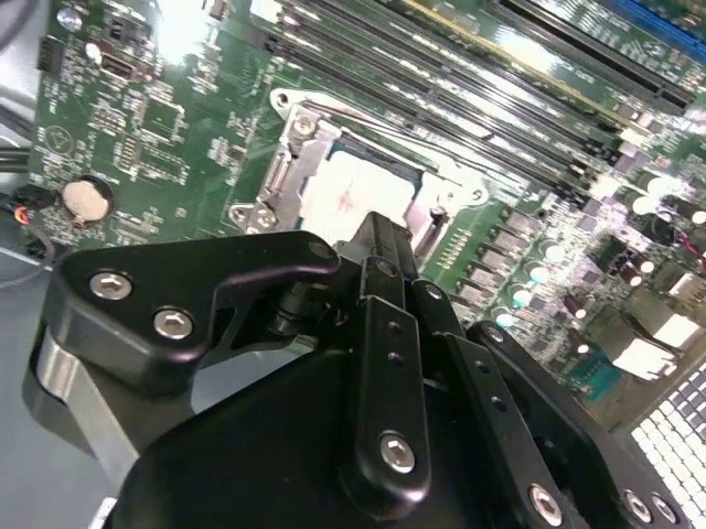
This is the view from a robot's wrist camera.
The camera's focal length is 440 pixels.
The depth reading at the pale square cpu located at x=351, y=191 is 19.3 centimeters.
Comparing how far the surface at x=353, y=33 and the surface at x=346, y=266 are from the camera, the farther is the surface at x=353, y=33.
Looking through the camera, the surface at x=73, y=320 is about 6.7 centimeters away.
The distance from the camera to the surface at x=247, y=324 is 10.8 centimeters.
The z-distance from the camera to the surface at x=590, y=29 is 16.8 centimeters.
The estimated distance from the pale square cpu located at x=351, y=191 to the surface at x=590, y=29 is 11.3 centimeters.
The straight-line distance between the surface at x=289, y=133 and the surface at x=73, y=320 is 13.7 centimeters.
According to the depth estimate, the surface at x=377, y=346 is 8.6 centimeters from the camera.
